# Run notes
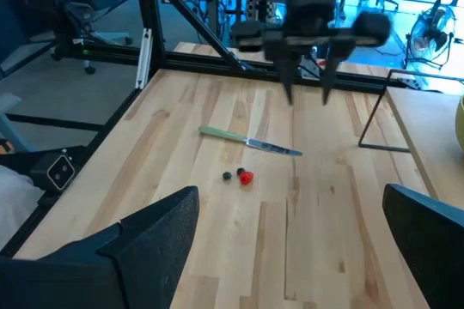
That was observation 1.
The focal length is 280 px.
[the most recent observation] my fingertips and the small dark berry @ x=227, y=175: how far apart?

Approx. 40.4 cm.

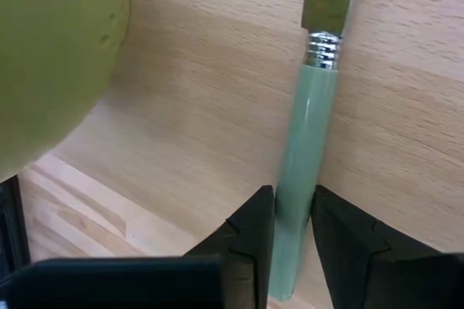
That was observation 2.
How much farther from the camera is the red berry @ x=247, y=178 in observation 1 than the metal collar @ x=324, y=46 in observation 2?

41.4 cm.

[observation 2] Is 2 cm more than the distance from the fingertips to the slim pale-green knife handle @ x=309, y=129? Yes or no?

No.

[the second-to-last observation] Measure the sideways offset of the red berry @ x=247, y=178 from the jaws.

Left: 5.3 cm.

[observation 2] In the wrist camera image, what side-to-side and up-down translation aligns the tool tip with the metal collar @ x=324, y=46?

Right: 0.5 cm and up: 5.6 cm.

